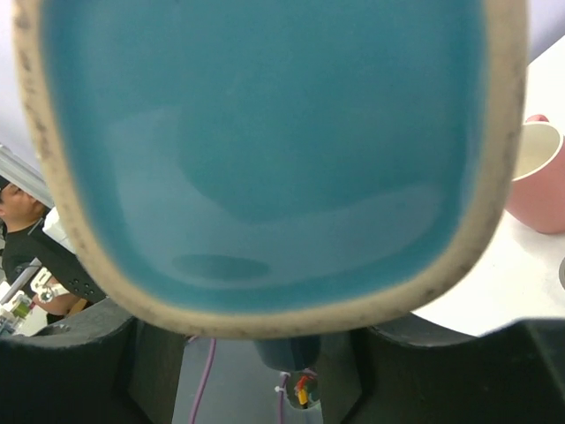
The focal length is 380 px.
### What's the range from the camera to the surface at 192,397?
A. 1.173 metres B. 0.276 metres C. 0.447 metres D. 0.724 metres
D. 0.724 metres

### Checking: how far is the surface at 109,367 from the surface at 549,284?
A. 0.072 metres B. 0.245 metres C. 0.133 metres D. 0.454 metres
D. 0.454 metres

### Is the surface at 549,284 at less than 0.69 metres from the camera?
A. No B. Yes
B. Yes

### Given 2 metres, is the surface at 238,383 nearer the camera than that?
A. No B. Yes
B. Yes

### depth from camera for the surface at 109,367
A. 0.056 metres B. 0.122 metres
A. 0.056 metres

### Give the depth of the surface at 160,349 relative to the camera.
A. 0.023 metres B. 0.086 metres C. 0.168 metres D. 0.044 metres
B. 0.086 metres

### How much distance separates the camera from the surface at 344,367?
A. 0.079 metres B. 0.159 metres
A. 0.079 metres

